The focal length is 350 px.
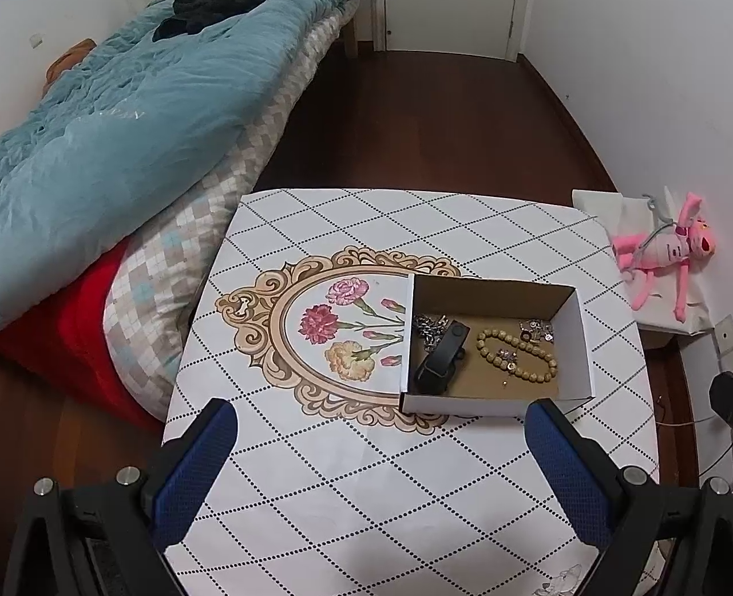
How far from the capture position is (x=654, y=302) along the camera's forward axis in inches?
25.56

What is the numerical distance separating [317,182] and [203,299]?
0.852 meters

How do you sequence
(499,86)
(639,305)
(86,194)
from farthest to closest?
(499,86) > (639,305) > (86,194)

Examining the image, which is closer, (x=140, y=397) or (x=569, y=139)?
(x=140, y=397)

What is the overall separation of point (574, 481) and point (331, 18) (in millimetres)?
1494

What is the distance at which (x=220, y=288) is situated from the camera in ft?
1.386

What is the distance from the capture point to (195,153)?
1.496 feet

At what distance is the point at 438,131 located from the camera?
4.317 ft

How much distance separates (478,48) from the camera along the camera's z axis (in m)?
1.755

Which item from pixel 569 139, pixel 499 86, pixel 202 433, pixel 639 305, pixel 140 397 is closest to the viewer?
pixel 202 433

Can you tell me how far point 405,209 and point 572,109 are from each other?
1.417 m

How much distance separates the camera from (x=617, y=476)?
0.061m

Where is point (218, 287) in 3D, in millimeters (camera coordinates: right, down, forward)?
(-191, -14, 425)

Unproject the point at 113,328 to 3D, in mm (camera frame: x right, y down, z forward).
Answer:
(-326, 39, 367)

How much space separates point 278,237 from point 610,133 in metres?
1.285

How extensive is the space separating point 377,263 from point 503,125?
51.85 inches

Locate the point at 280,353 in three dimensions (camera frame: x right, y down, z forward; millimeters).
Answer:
(-95, 61, 375)

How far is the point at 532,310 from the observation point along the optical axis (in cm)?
36.1

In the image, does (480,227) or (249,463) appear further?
(480,227)

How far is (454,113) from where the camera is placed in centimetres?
139.5

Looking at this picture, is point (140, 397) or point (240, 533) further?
point (140, 397)

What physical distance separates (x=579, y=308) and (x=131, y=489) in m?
0.365

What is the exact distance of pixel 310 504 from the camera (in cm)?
29.2
